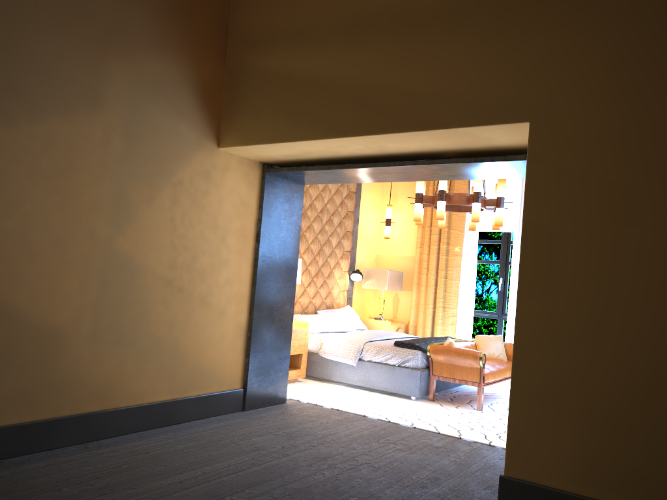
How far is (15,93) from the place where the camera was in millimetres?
3347

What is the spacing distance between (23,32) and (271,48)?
1743 millimetres

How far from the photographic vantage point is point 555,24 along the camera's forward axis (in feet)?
10.7

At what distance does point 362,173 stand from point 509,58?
1666mm

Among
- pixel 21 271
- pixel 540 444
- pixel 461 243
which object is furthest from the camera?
pixel 461 243

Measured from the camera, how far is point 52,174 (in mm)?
3551

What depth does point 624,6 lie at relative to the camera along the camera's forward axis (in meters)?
3.07

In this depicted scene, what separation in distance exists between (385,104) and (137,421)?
282cm

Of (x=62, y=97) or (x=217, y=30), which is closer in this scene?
(x=62, y=97)

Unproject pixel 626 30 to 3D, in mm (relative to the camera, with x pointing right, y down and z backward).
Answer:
(1551, -1222, -3052)

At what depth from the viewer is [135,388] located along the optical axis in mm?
4138

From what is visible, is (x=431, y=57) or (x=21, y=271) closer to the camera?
(x=21, y=271)

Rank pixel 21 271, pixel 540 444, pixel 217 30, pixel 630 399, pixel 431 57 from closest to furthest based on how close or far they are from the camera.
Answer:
pixel 630 399 < pixel 540 444 < pixel 21 271 < pixel 431 57 < pixel 217 30

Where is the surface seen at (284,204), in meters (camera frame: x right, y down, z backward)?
(-0.45, -0.53, -5.37)

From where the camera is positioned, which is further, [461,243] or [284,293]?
[461,243]

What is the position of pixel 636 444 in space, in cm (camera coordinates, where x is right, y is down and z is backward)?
(151, 91, -288)

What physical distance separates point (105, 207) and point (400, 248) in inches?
230

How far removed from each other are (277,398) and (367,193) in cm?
440

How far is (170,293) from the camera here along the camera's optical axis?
14.3 feet

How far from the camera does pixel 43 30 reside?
346 centimetres

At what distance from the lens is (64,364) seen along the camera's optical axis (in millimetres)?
3682

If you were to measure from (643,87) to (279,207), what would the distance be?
3.16 metres

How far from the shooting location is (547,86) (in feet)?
10.7
